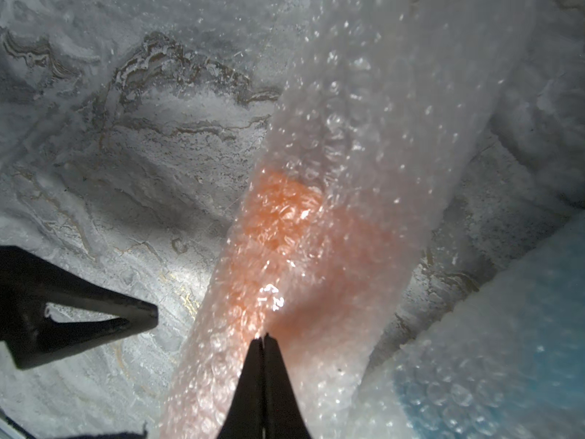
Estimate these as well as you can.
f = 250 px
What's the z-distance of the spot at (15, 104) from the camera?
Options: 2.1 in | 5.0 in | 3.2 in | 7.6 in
7.6 in
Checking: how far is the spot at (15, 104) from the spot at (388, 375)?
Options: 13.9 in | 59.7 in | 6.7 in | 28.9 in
13.9 in
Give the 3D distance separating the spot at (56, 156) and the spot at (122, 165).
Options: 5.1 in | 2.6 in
2.6 in
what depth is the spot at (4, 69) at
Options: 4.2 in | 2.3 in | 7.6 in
7.6 in
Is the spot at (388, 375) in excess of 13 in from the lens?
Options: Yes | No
No
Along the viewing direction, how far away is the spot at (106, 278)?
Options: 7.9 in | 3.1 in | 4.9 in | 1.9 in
7.9 in
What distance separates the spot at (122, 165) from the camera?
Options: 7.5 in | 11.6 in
7.5 in
